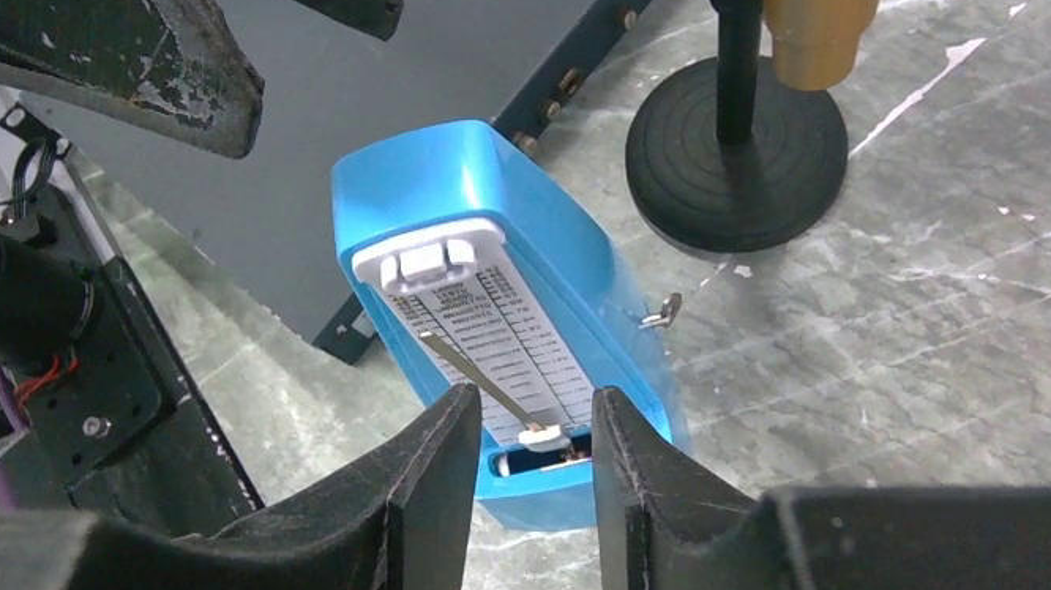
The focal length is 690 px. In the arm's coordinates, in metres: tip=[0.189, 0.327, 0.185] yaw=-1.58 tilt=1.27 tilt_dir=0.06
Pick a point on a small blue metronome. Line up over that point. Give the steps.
Small blue metronome: at (486, 270)
Where the gripper would land: (637, 500)
Gap right in the picture ≈ -0.009 m
Gap up in the picture ≈ 0.027 m
Picture right, in the arm's axes = (cos(yaw), sin(yaw)) = (cos(-1.58), sin(-1.58)) = (-0.009, -1.000)
Picture up, in the arm's axes = (-sin(yaw), cos(yaw)) = (1.000, -0.009)
Move = gap right × picture right + gap up × picture up = -0.009 × (-0.009, -1.000) + 0.027 × (1.000, -0.009) = (0.027, 0.009) m
New position = tip + move = (0.189, 0.327) + (0.027, 0.009) = (0.216, 0.336) m
Length of the move = √(0.027² + 0.009²) = 0.028 m
Lined up to begin with (within 0.02 m)? 0.028 ≥ 0.02, so no
